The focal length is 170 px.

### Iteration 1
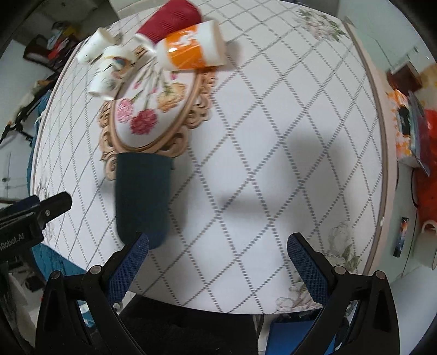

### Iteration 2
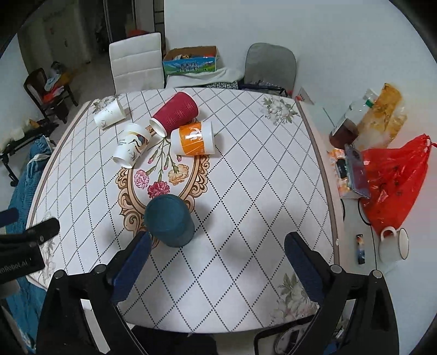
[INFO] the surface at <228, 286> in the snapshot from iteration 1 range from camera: 20.3 centimeters
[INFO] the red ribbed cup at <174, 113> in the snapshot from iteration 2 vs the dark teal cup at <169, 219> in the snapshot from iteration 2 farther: the red ribbed cup
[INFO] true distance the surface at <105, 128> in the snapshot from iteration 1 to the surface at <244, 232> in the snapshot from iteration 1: 27.8 centimeters
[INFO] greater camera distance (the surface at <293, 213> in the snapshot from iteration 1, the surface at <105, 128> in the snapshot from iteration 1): the surface at <105, 128> in the snapshot from iteration 1
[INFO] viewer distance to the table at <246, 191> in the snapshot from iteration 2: 32.9 centimeters
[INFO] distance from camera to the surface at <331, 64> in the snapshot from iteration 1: 19.1 centimeters
